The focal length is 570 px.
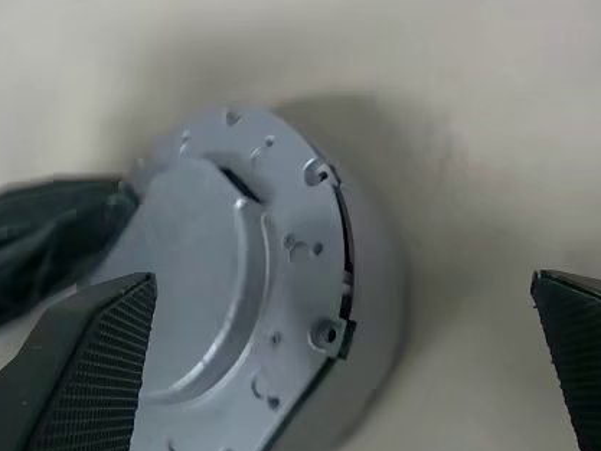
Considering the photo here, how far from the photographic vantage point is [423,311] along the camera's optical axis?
14.3cm

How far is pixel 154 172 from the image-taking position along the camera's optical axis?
0.16 metres

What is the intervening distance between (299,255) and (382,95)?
0.218 feet

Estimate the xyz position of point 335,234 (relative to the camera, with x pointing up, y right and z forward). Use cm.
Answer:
(-0.2, 0.7, 12.1)

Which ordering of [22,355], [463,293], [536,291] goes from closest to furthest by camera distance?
[22,355], [536,291], [463,293]

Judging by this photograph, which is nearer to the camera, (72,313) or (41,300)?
(72,313)

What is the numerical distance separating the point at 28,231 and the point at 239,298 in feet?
0.18

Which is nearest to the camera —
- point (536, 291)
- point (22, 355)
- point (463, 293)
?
point (22, 355)

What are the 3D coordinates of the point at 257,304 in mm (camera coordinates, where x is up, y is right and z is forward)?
(-17, -10, 125)

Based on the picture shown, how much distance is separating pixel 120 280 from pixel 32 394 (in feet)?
0.12

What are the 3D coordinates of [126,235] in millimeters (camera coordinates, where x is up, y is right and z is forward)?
(-3, -46, 148)

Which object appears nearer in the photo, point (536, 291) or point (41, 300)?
point (536, 291)

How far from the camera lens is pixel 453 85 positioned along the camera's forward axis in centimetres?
15.5

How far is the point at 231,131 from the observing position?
149 millimetres

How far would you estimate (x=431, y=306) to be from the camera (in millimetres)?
142

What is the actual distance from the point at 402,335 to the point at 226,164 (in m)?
0.06

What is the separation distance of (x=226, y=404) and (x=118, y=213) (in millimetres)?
57

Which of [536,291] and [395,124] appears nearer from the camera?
[536,291]

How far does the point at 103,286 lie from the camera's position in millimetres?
90

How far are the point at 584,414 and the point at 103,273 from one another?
4.50 inches

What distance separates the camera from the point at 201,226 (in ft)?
0.44

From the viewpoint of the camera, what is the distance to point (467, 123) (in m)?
0.15

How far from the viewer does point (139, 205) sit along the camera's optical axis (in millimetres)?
150
